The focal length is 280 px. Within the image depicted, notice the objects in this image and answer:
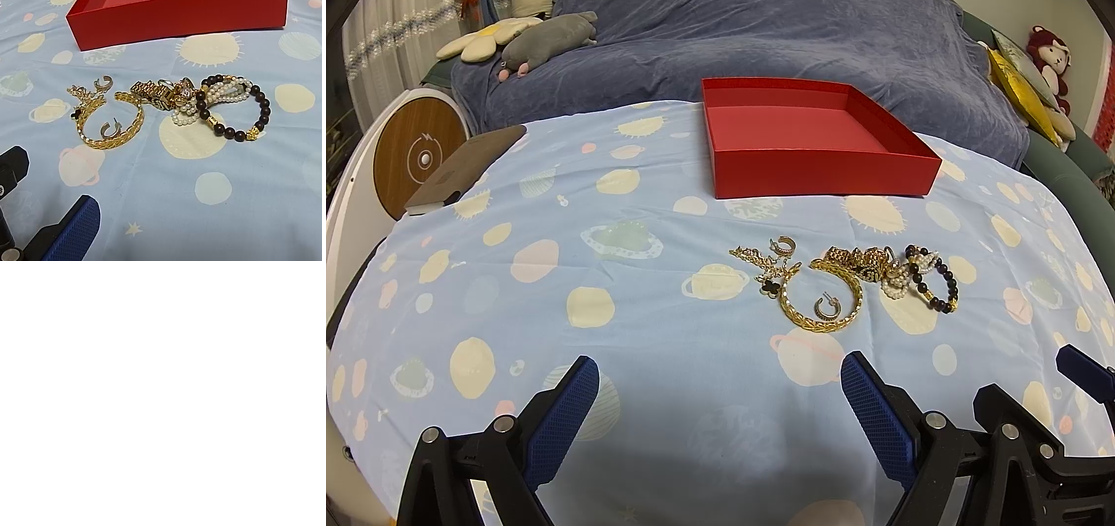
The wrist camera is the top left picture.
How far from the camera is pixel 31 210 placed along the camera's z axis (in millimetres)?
200

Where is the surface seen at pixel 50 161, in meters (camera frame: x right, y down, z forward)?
(-0.095, 0.027, 0.227)

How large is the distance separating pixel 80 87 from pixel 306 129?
0.699ft

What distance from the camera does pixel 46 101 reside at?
275mm

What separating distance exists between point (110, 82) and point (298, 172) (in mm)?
186

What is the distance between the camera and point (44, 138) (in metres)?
0.243

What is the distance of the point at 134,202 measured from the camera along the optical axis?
190 mm

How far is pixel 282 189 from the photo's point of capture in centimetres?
17.3

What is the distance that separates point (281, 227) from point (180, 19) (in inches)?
8.72

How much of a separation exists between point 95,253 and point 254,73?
0.199 metres

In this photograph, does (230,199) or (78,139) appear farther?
(78,139)

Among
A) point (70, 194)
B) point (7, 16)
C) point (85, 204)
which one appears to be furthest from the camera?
point (7, 16)

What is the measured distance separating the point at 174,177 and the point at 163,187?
0.011m

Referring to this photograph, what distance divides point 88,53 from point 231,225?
24.4 centimetres

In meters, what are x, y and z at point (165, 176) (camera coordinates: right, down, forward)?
(0.003, 0.033, 0.198)

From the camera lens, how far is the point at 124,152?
0.714ft

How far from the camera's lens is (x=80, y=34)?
0.299 m

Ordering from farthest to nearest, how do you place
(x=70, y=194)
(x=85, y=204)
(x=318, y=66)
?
1. (x=318, y=66)
2. (x=70, y=194)
3. (x=85, y=204)

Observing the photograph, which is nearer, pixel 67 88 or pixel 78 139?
pixel 78 139

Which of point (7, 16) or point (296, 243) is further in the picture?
point (7, 16)

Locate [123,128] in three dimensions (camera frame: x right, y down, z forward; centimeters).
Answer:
(-3.1, -0.1, 23.2)

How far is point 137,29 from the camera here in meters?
0.292

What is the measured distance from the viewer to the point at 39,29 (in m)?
0.382
